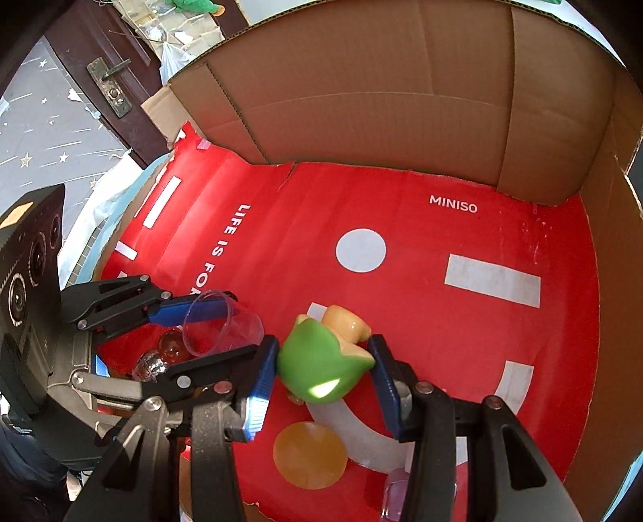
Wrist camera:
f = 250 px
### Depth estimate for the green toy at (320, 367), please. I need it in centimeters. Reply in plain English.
The green toy at (320, 367) sits 9.6 centimeters from the camera.

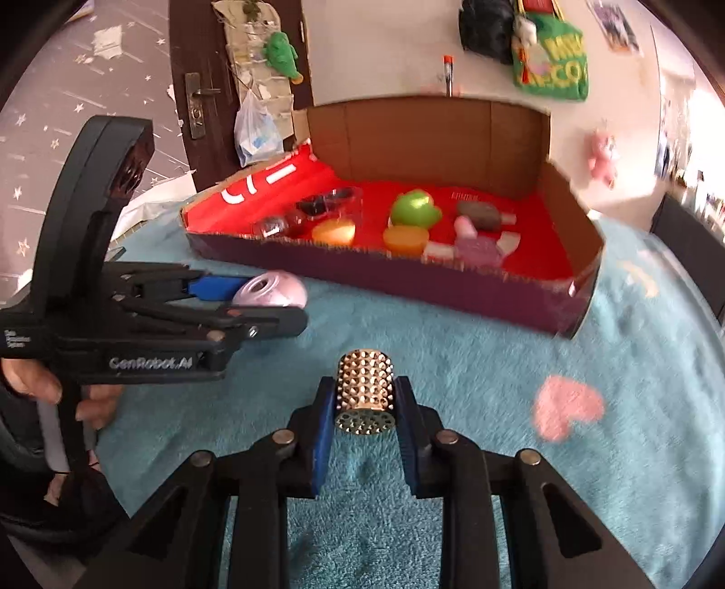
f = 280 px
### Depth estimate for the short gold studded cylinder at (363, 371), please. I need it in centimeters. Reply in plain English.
The short gold studded cylinder at (363, 371) sits 11.5 centimeters from the camera.

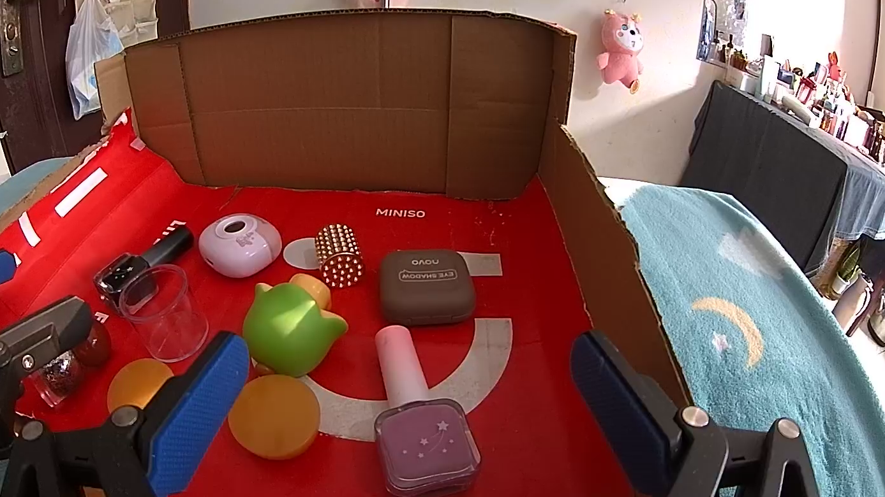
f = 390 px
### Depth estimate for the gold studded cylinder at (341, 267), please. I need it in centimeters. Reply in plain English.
The gold studded cylinder at (341, 267) sits 21.4 centimeters from the camera.

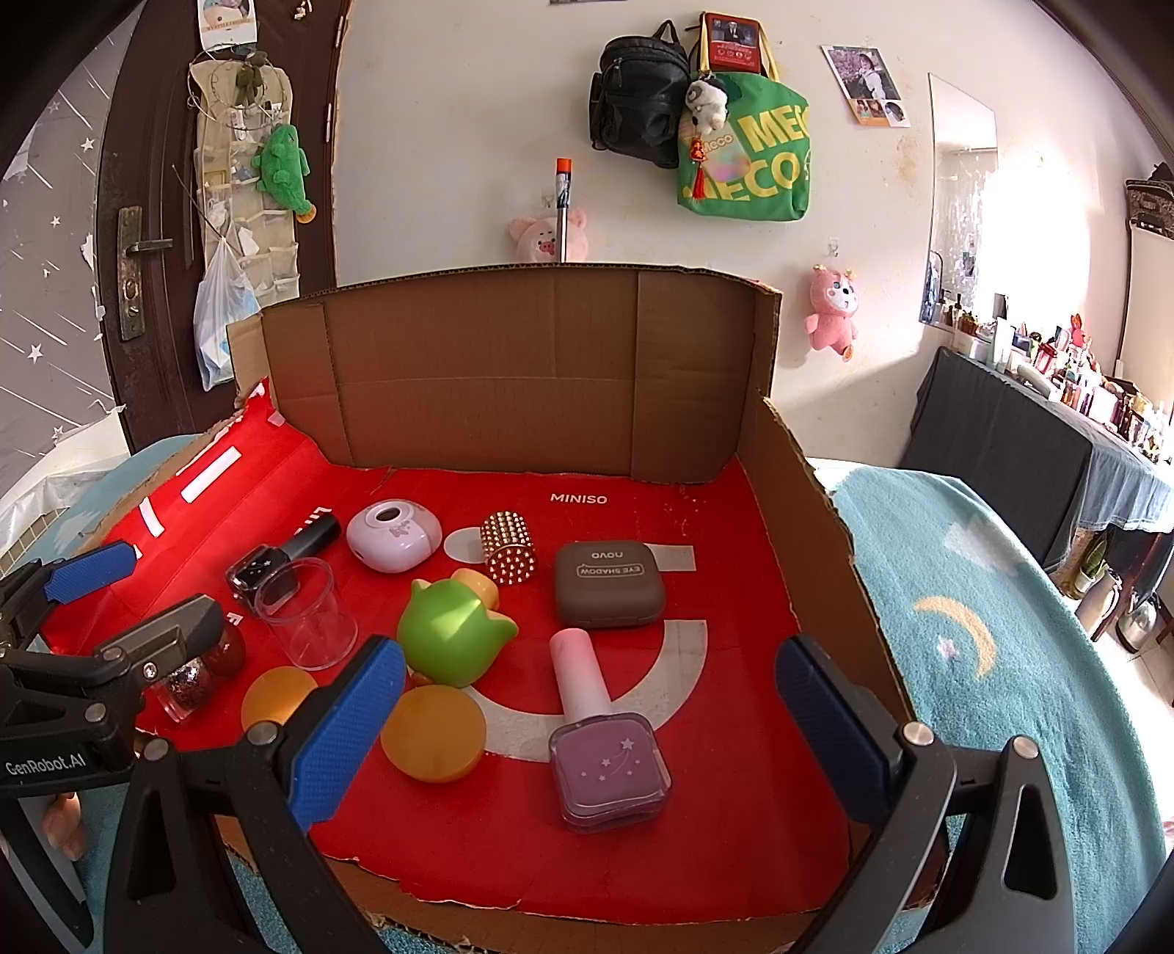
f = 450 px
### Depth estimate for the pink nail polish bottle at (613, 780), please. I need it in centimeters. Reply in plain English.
The pink nail polish bottle at (613, 780) sits 11.7 centimeters from the camera.

